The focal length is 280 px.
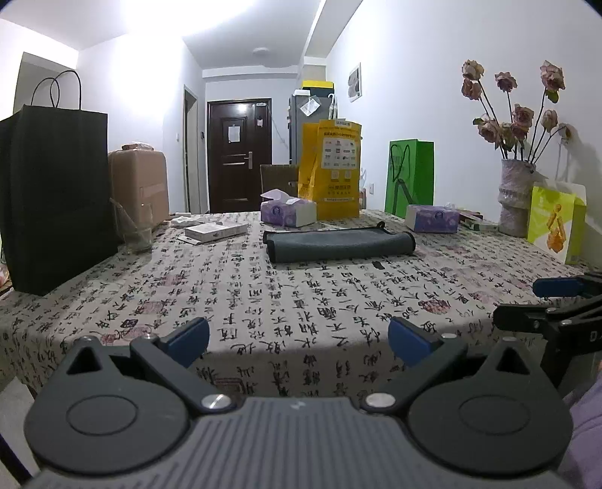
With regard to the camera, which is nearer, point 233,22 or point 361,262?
point 361,262

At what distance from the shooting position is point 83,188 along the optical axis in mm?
418

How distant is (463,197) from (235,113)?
452.8cm

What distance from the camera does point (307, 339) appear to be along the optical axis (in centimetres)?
27.7

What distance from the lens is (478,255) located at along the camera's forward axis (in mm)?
524

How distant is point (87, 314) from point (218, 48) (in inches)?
169.32

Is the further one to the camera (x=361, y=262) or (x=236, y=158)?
(x=236, y=158)

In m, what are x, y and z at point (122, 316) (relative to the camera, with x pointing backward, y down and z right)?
(-0.301, 0.084, -0.227)

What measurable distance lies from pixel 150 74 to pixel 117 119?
660 millimetres

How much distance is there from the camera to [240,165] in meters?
4.773

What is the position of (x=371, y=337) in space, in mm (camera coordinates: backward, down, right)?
(-277, 90, 75)

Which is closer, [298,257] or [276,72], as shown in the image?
[298,257]

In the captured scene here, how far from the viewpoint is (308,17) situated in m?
2.435

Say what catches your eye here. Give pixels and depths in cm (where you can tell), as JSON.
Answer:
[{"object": "yellow bag", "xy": [331, 169], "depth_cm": 79.9}, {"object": "dark grey towel", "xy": [338, 245], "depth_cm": 51.5}, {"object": "glass", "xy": [135, 230]}, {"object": "flower vase", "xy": [515, 196], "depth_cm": 65.3}, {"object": "green bag", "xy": [410, 177], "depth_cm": 84.9}, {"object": "black paper bag", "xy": [52, 196]}]

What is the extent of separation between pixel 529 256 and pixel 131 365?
0.753m

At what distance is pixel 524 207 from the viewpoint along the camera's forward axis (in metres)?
0.638

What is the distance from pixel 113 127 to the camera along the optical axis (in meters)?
2.253

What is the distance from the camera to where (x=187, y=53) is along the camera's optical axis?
3039 mm
